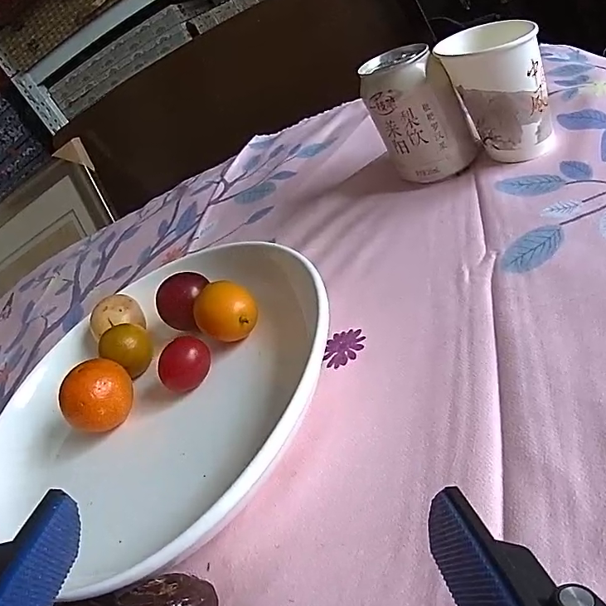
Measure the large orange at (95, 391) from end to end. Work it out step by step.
Real span ≈ 4.4 cm
Edges: (95, 359), (95, 432)
Span in pixels = 432 - 359 = 73 px
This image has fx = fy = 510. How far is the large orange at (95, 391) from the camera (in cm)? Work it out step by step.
Depth = focal length · real span / span in pixels = 510 · 4.4 / 73 = 30.7 cm
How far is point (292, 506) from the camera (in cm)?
21.3
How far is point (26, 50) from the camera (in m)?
1.005
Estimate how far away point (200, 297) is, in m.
0.301
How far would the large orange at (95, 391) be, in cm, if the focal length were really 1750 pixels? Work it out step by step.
Depth = focal length · real span / span in pixels = 1750 · 4.4 / 73 = 105.5 cm
